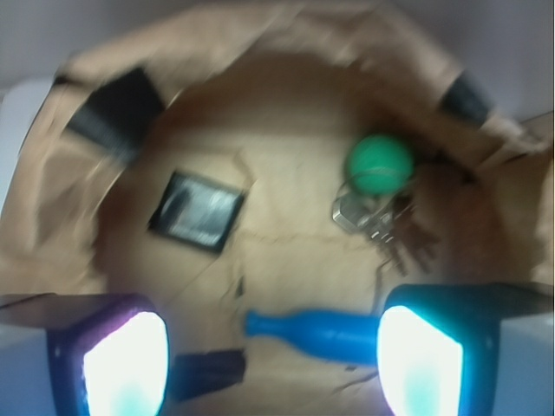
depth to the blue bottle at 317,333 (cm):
18
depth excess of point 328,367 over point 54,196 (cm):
11
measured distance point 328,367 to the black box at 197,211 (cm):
14
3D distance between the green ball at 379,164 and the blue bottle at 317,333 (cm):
11
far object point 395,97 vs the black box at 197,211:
black box at 197,211
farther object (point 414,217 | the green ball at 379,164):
point 414,217
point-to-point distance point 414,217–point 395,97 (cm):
10
